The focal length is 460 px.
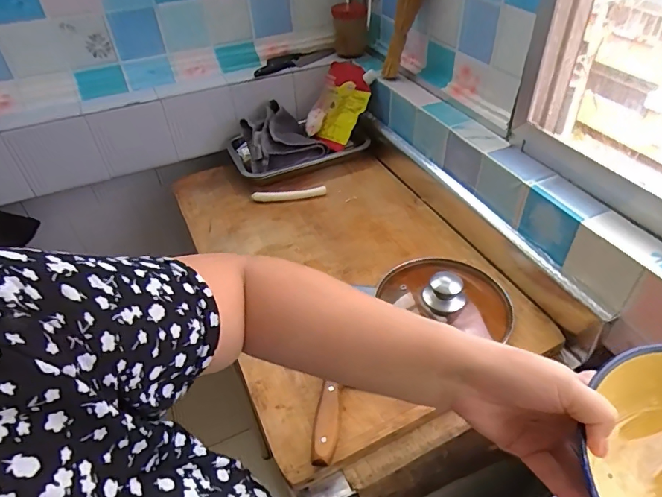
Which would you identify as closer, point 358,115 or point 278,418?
point 278,418

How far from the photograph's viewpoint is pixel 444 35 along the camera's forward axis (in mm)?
870

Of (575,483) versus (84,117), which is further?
(84,117)

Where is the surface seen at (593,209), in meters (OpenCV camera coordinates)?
(0.358, -0.053, 0.612)

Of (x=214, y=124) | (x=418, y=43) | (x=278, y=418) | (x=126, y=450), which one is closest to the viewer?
(x=126, y=450)

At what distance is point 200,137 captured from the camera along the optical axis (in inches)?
40.50

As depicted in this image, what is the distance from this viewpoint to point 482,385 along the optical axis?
1.009 ft

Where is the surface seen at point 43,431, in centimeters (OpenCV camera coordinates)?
(-12.7, 8.1, 20.7)

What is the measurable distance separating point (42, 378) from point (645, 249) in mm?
618

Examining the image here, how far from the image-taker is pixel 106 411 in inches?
8.91

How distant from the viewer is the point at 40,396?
7.95 inches

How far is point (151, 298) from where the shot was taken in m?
0.290

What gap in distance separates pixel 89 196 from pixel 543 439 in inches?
39.60

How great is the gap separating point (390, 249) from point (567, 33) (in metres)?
0.420

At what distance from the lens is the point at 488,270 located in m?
0.760

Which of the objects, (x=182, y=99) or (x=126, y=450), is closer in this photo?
(x=126, y=450)

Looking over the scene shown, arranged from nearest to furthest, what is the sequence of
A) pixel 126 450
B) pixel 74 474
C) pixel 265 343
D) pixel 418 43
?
pixel 74 474 → pixel 126 450 → pixel 265 343 → pixel 418 43

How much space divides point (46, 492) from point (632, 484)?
354 mm

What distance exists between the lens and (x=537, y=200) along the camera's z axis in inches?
25.92

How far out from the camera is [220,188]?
0.965 m

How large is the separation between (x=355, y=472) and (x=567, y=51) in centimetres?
64.2

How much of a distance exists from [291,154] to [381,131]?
20.3cm

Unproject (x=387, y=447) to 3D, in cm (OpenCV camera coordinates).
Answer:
(7.3, 25.5, 58.6)
